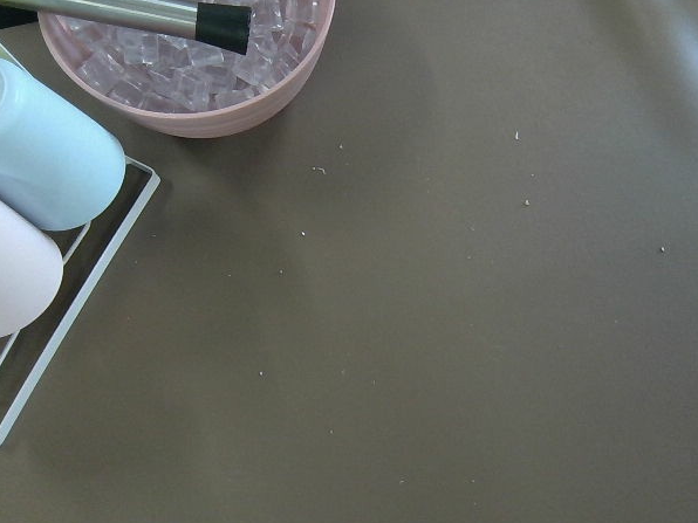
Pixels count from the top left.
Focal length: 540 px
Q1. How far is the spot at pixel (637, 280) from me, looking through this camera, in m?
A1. The distance from the camera to the spot at pixel (637, 280) is 0.425 m.

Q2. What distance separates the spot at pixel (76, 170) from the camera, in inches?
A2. The spot at pixel (76, 170) is at a depth of 12.0 in.

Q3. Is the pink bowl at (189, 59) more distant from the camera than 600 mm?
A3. no

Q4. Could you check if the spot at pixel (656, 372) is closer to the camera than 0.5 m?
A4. yes

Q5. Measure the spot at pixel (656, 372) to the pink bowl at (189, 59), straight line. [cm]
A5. Measured in 3D, the distance from the spot at pixel (656, 372) to the pink bowl at (189, 59) is 41.8 cm.

